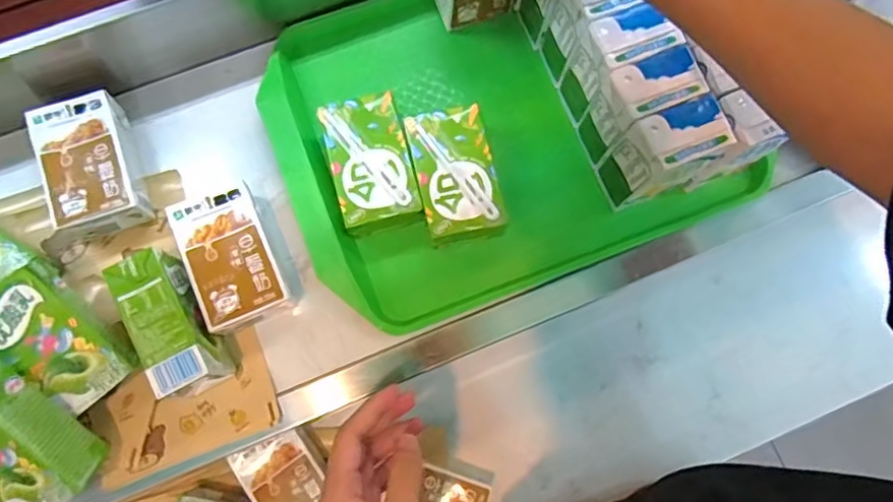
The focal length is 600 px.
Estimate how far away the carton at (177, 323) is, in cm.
46.4
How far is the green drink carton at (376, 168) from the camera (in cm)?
50.0
